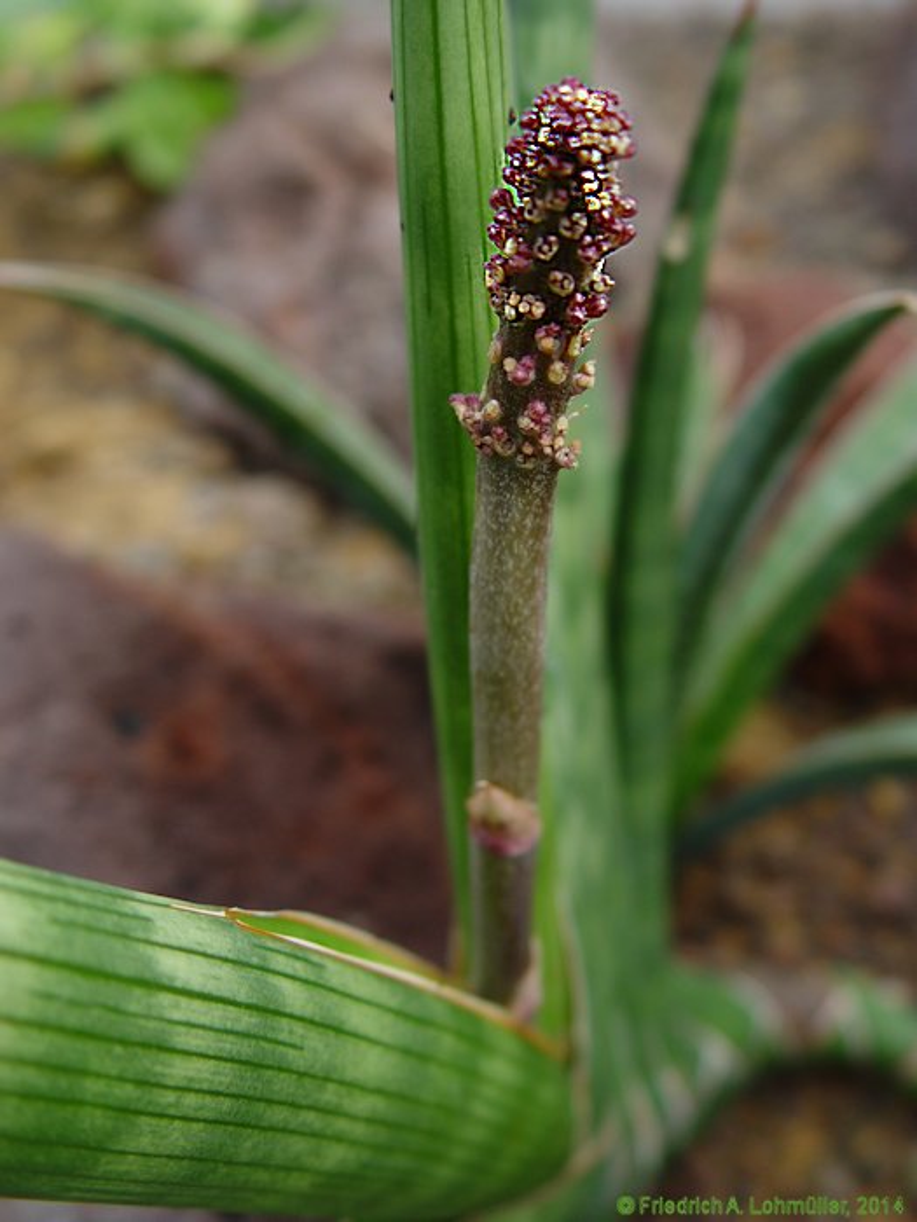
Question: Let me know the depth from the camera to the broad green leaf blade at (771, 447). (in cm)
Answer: 37.2 cm

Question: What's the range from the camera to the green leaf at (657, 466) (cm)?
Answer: 35.4 cm

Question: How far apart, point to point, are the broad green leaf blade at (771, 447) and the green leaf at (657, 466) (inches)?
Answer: 1.2 in

